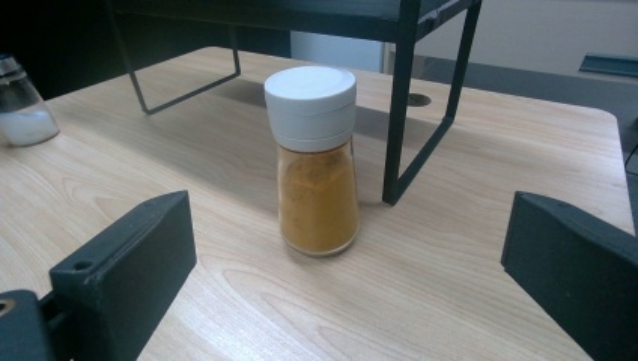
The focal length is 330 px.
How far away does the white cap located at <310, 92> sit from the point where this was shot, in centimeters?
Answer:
20.8 cm.
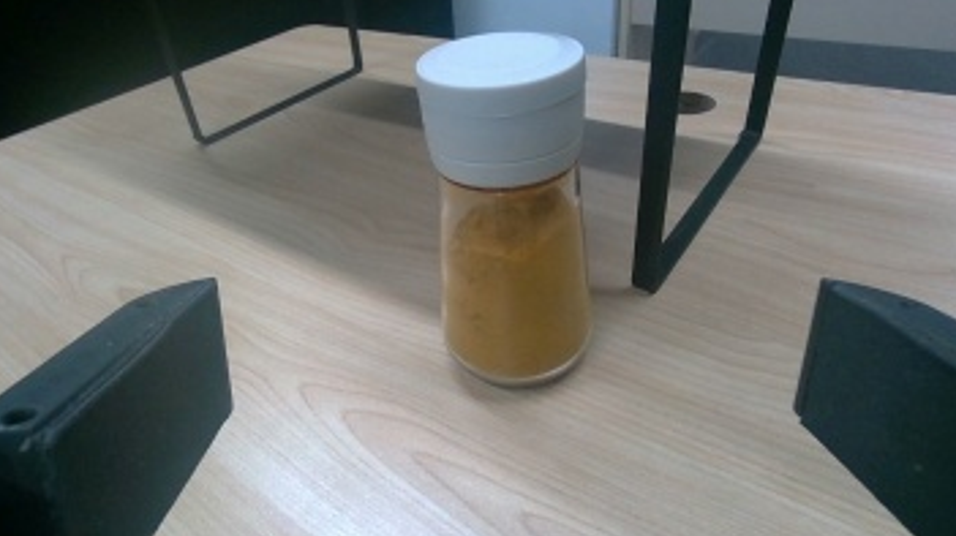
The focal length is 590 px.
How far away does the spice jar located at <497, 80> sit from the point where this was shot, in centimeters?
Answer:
20.1 cm.
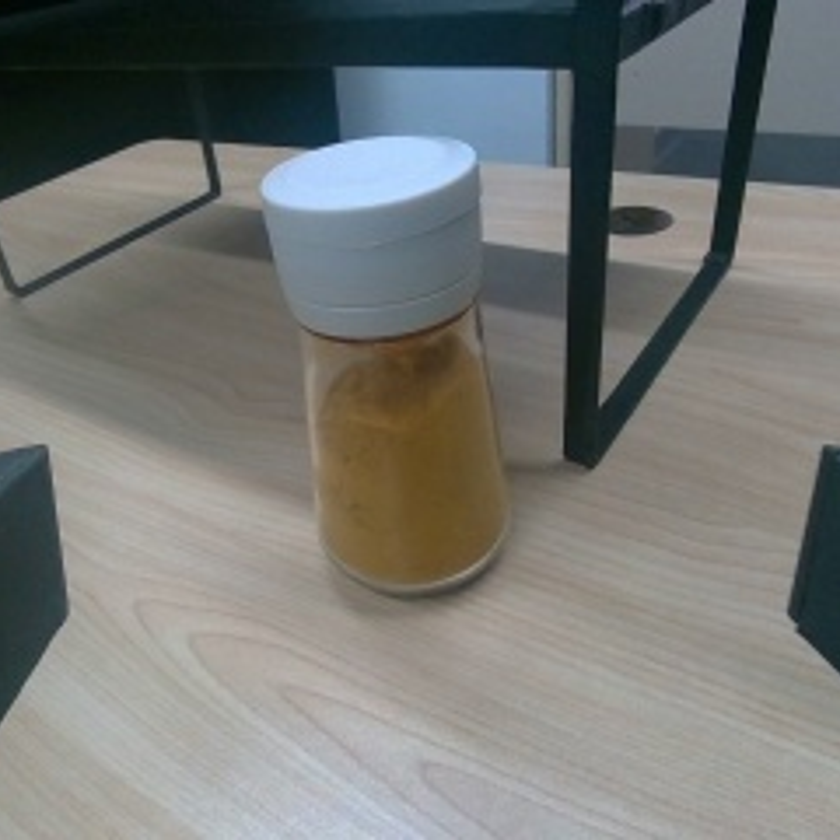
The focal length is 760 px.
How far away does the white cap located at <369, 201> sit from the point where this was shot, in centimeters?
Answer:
19.8 cm.
